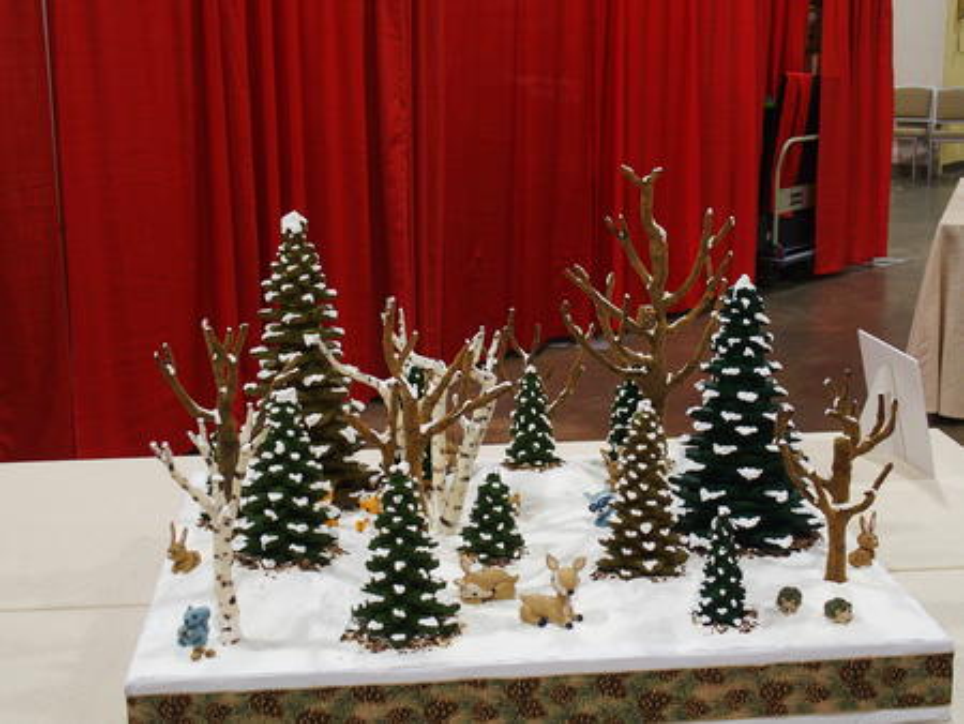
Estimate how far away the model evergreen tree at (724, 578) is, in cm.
162.5
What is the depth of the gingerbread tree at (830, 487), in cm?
172.2
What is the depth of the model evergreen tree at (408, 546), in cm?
159.6
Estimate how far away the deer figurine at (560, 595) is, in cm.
164.4
